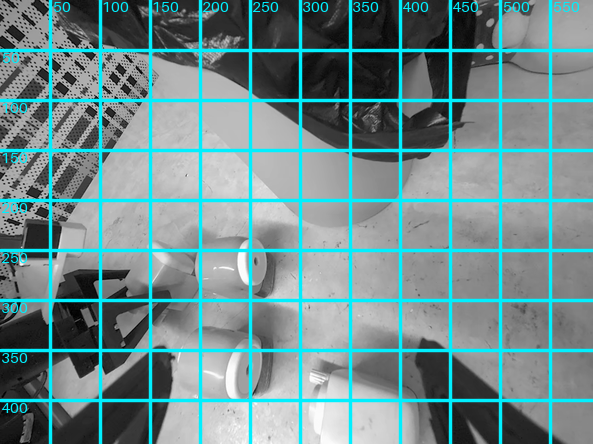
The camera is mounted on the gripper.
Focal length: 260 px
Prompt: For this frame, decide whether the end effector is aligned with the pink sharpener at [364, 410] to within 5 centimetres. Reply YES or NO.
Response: NO

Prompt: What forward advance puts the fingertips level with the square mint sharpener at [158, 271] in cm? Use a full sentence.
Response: Moving straight along its axis, the tool tip reaches the level of the square mint sharpener at [158, 271] after 19.4 centimetres.

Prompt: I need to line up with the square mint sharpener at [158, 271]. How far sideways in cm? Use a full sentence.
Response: Measured left/right from the fingertips, the square mint sharpener at [158, 271] sits 16.9 centimetres to the left.

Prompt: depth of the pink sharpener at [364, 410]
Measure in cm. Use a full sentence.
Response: The estimated depth of the pink sharpener at [364, 410] from the camera is 18.4 centimetres.

